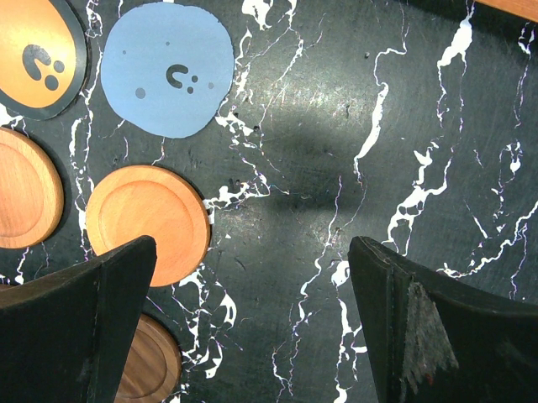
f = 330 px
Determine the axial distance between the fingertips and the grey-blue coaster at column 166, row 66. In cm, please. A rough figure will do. 12 cm.
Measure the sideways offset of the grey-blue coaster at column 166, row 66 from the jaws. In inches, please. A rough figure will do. 2 in to the left.
